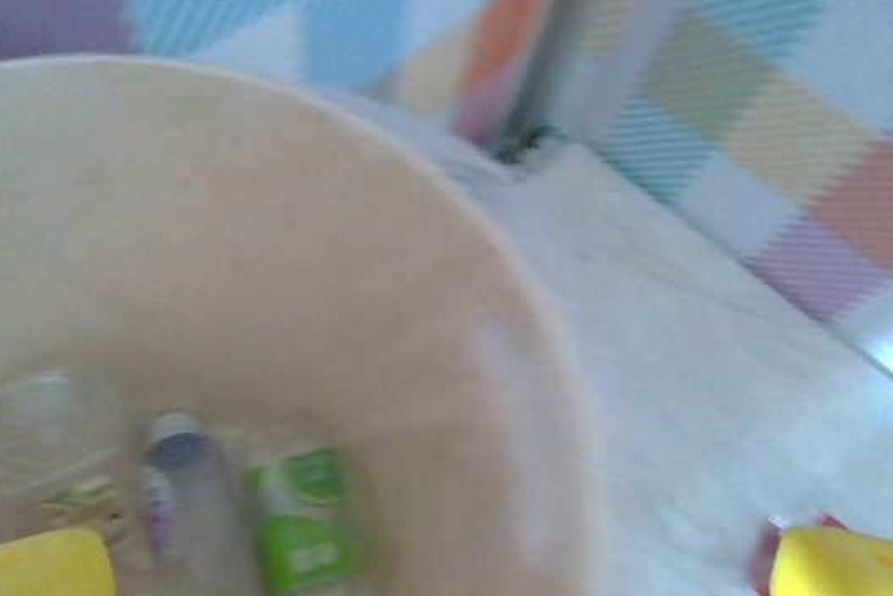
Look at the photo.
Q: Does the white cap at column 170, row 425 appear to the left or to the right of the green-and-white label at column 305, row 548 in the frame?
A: Left.
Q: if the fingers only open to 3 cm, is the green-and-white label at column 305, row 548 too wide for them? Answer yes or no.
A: Yes.
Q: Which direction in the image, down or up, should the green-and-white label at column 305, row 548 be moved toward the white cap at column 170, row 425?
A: Up.
